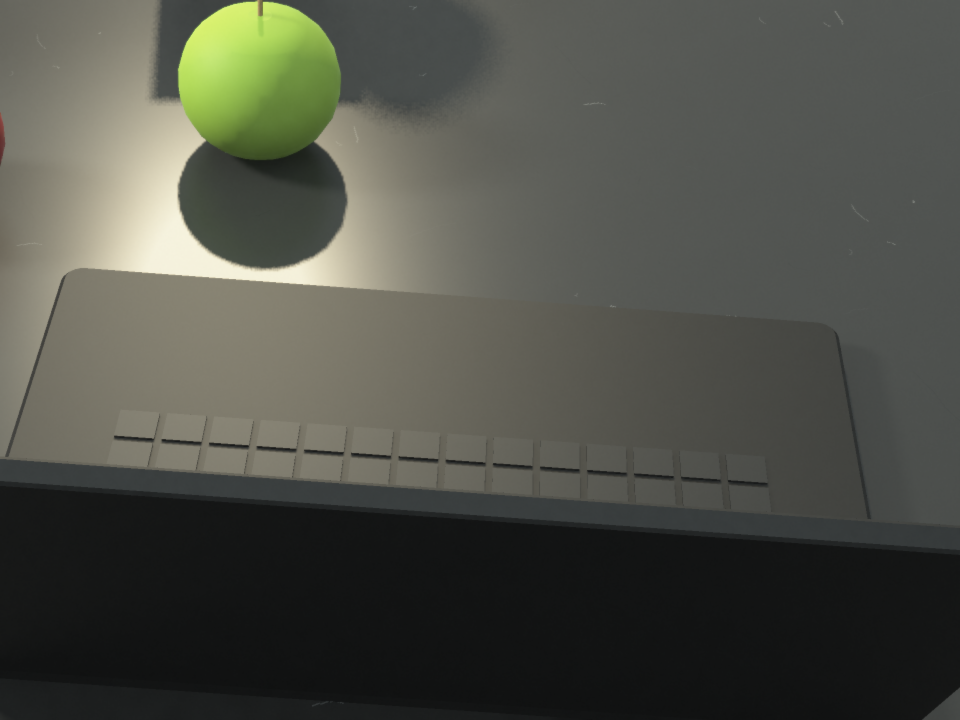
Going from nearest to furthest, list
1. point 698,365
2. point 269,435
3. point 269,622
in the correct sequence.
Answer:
point 269,622, point 269,435, point 698,365

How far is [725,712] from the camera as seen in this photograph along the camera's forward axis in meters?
0.71

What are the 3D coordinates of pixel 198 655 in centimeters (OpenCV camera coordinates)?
(-9.5, 9.9, 68.1)

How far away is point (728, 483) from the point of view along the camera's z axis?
816 mm

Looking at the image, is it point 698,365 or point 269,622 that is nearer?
point 269,622

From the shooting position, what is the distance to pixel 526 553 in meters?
0.55

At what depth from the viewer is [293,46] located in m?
0.95

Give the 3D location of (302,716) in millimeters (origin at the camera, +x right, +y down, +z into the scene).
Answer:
(-63, 127, 721)

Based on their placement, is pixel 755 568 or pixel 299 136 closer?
pixel 755 568

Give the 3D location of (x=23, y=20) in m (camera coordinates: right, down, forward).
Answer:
(-0.244, -0.181, 1.082)

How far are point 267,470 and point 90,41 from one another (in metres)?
0.36

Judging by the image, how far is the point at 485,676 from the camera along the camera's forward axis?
0.68 m

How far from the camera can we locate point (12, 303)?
89.2cm

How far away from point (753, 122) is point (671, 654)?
0.47 metres

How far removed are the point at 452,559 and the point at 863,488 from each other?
1.006ft

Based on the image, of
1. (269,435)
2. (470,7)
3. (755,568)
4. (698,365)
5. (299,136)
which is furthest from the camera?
(470,7)

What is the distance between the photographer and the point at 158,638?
66.2cm

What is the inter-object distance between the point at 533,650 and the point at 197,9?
564mm

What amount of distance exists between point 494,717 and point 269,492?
230 mm

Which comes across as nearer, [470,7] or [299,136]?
[299,136]

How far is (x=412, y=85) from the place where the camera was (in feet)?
3.47

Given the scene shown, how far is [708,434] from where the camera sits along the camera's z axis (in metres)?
0.84

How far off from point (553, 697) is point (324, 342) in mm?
224
